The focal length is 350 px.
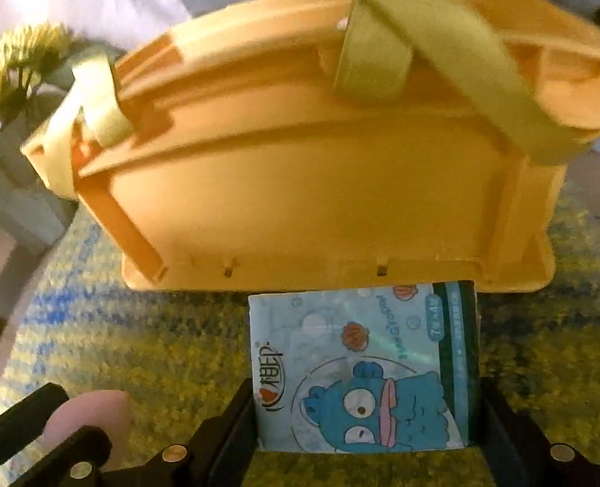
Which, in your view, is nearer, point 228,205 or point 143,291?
point 228,205

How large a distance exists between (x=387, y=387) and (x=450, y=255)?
0.356ft

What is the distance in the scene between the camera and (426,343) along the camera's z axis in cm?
8.8

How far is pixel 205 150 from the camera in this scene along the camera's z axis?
150 millimetres

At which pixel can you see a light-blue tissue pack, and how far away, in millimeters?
(362, 369), 91 millimeters

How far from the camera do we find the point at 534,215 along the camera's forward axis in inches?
5.37

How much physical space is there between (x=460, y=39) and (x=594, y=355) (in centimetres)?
16.8

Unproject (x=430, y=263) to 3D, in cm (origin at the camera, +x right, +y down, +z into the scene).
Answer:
(7.0, 1.0, 18.0)

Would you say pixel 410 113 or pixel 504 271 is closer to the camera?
pixel 410 113

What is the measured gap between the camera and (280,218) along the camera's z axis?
17.8 centimetres

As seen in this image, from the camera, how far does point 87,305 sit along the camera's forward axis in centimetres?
26.1

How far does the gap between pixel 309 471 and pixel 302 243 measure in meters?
0.117

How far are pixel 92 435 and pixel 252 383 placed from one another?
73 mm

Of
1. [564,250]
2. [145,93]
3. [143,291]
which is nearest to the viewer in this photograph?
[145,93]

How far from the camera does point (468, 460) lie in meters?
0.121

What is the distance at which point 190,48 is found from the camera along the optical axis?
0.886 feet

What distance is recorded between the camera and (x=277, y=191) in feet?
0.538

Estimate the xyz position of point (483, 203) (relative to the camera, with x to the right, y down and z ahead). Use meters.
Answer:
(0.080, -0.020, 0.141)
